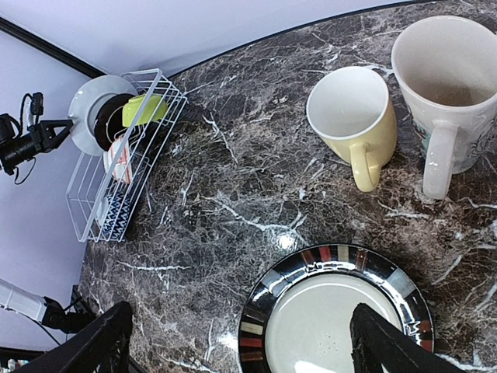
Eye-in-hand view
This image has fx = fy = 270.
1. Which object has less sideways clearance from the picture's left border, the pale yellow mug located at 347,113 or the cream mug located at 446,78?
The pale yellow mug
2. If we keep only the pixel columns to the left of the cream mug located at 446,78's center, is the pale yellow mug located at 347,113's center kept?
Yes
